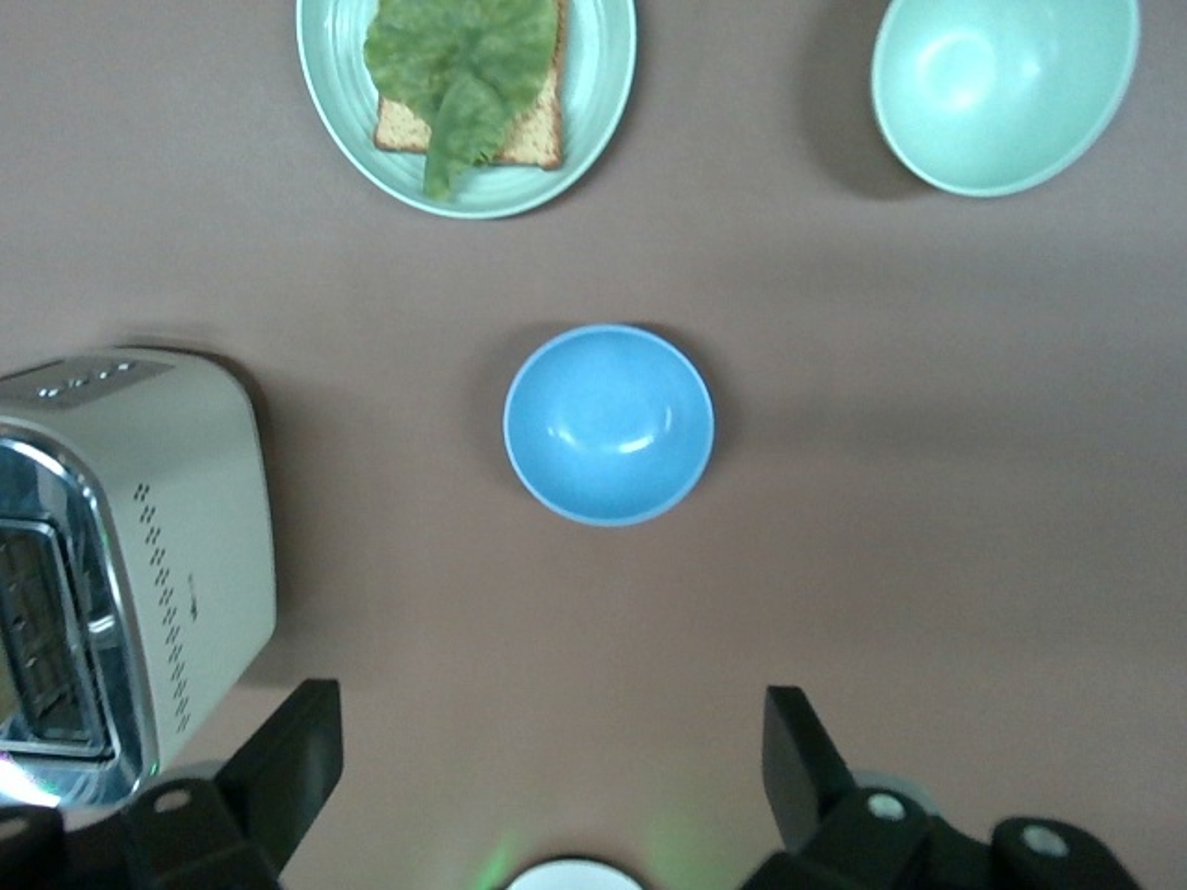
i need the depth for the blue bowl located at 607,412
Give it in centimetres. I'd estimate 50 centimetres.
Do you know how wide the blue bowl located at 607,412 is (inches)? My estimate is 5 inches.
